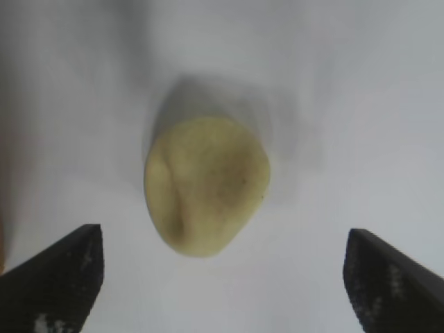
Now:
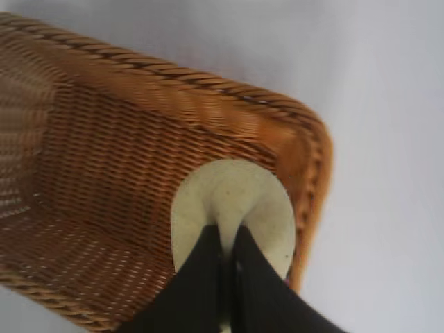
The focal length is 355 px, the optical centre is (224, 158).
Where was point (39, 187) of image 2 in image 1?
out of view
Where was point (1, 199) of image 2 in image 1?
out of view
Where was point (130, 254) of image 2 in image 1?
out of view
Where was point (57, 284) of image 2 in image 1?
out of view
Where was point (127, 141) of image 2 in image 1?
out of view
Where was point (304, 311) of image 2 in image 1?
on the gripper
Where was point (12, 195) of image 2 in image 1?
out of view
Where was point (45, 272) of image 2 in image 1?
out of view
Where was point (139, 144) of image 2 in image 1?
out of view
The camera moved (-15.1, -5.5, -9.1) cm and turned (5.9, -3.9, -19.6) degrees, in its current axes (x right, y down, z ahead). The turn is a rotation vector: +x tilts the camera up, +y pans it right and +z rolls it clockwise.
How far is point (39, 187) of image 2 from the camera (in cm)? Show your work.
In image 1: out of view, so can't triangulate
Depth by eye ≈ 33.7 cm
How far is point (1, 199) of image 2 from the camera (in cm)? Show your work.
In image 1: out of view, so can't triangulate
Depth by eye ≈ 31.9 cm
